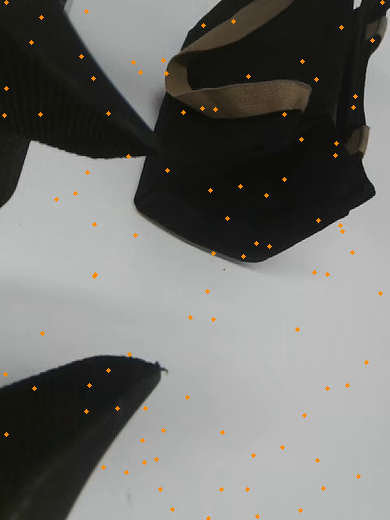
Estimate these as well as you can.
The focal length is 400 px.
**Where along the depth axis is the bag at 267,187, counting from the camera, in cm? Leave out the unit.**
32.0

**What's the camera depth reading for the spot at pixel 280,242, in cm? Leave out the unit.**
38.5

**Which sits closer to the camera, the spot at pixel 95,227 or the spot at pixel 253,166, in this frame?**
spot at pixel 253,166

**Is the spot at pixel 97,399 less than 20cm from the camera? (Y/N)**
Y

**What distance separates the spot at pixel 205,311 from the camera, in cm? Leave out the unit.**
42.9

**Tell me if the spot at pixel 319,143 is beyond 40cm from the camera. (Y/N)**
N

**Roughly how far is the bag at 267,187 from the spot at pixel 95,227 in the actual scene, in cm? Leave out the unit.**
17.2

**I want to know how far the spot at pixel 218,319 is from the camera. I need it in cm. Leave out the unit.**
43.5

